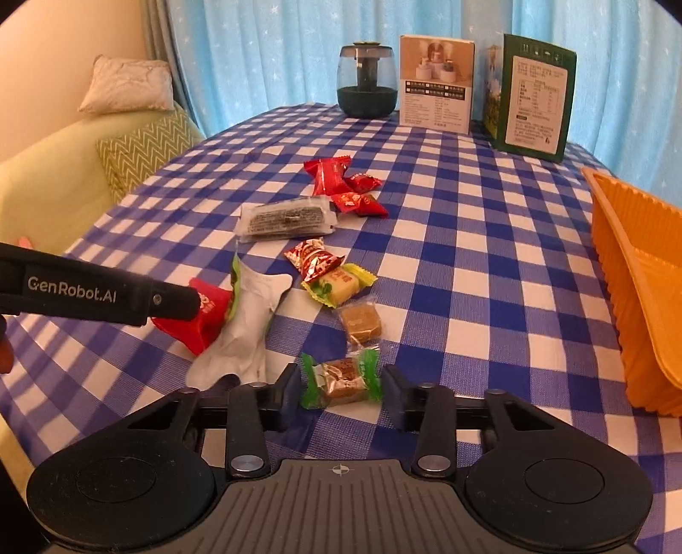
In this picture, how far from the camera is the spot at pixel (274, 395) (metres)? 0.092 metres
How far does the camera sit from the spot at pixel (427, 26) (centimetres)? 61.8 centimetres
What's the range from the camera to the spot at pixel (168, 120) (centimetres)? 104.2 centimetres
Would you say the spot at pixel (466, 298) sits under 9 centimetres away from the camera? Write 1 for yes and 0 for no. 0
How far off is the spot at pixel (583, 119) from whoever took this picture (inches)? 20.1 inches
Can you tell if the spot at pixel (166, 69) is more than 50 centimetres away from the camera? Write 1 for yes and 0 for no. 1
